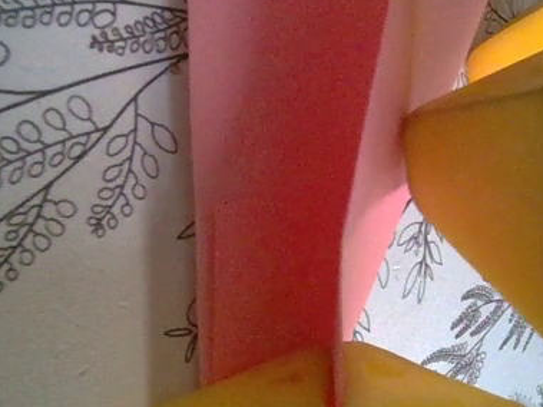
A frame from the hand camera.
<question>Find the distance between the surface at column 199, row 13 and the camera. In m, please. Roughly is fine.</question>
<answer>about 0.08 meters</answer>
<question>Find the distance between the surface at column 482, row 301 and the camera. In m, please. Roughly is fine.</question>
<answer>about 0.13 meters</answer>
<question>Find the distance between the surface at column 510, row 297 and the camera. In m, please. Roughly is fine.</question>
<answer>about 0.07 meters</answer>
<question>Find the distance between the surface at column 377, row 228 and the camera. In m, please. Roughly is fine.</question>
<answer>about 0.10 meters</answer>
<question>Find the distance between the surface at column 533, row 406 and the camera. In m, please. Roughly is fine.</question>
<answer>about 0.16 meters</answer>
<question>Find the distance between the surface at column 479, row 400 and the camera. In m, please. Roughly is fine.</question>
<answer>about 0.07 meters</answer>
